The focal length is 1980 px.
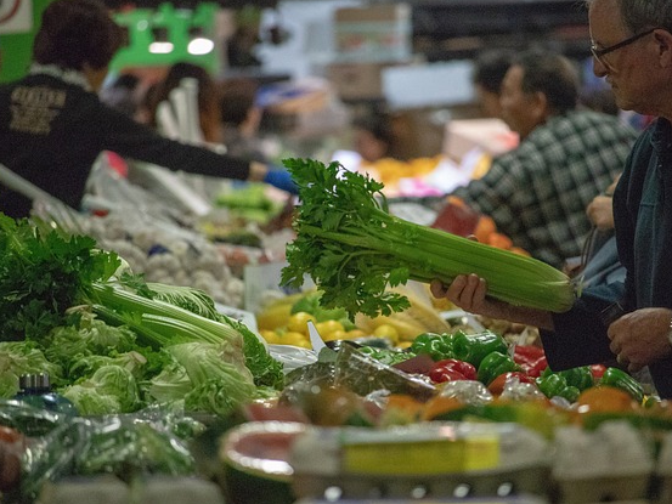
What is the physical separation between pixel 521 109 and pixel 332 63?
39.5 ft

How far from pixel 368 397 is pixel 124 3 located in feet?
30.8

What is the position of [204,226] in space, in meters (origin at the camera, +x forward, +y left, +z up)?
(14.14, 0.94, 0.18)

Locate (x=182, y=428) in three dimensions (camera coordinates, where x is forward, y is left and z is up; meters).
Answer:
(5.15, 0.40, -0.46)

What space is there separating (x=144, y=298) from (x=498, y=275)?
1.60m

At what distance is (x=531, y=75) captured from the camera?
39.0 feet

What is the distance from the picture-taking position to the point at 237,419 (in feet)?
14.7

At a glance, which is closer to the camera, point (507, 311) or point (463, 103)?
point (507, 311)

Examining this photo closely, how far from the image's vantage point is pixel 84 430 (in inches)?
182

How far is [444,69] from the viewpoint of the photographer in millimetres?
25262

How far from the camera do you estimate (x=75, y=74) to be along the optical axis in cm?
1013

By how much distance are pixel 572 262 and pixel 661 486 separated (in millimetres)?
5494

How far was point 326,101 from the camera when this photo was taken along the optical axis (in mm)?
24450

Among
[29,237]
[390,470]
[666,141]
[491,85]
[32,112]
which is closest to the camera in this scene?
[390,470]

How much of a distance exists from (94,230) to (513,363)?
3.79m

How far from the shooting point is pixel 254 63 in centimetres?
2395

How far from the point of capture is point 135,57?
1811 cm

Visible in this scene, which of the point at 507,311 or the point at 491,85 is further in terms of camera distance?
the point at 491,85

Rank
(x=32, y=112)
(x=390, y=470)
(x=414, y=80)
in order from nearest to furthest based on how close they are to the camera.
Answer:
(x=390, y=470), (x=32, y=112), (x=414, y=80)

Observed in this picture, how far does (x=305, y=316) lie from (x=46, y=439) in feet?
15.2

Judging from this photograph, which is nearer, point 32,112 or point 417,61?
point 32,112

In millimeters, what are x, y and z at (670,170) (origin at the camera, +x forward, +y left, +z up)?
(5692, -963, 235)

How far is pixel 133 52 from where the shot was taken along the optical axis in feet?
59.2
